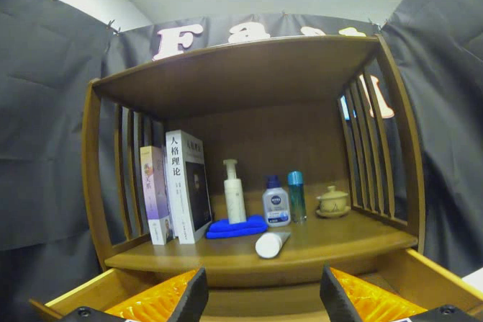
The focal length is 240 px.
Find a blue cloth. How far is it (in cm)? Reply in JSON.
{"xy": [222, 229], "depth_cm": 49.9}
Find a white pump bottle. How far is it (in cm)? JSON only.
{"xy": [231, 184], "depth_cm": 56.3}
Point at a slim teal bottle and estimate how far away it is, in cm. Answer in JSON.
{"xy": [295, 179], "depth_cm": 56.1}
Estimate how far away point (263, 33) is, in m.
1.24
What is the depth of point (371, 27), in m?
1.34
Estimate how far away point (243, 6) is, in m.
1.62
